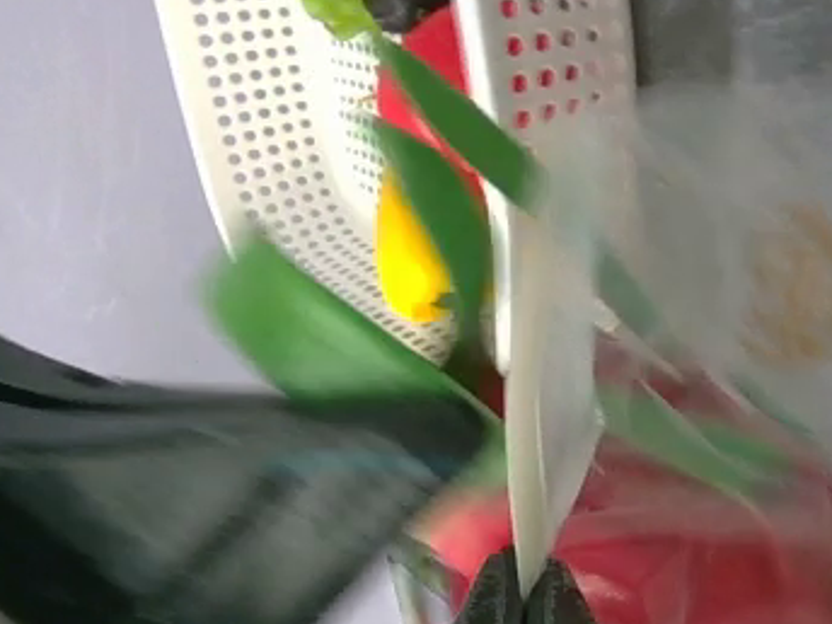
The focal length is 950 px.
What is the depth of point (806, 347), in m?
0.284
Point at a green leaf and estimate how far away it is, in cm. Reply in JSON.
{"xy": [296, 330], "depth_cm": 16.7}
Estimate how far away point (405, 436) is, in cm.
16.4
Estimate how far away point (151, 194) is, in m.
0.642
